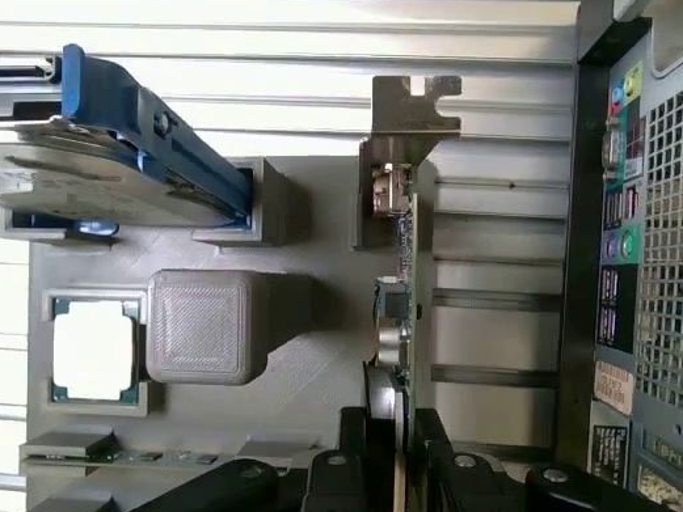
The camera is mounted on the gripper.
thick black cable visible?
no
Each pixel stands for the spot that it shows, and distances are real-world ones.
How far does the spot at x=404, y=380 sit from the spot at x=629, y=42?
I'd say 18.3 centimetres.
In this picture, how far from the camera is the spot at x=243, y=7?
I'd say 28.7 centimetres.
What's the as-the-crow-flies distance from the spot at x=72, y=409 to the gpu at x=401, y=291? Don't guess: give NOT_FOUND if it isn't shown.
I get 20.1 centimetres.
